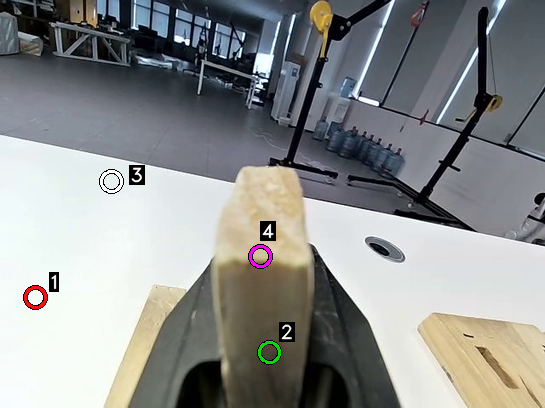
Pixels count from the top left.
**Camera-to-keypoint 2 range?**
~48mm

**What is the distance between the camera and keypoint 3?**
~317mm

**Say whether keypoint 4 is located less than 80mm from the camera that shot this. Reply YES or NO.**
YES

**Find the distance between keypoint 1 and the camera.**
~170mm

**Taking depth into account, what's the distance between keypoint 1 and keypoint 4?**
~202mm

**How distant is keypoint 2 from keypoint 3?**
~340mm

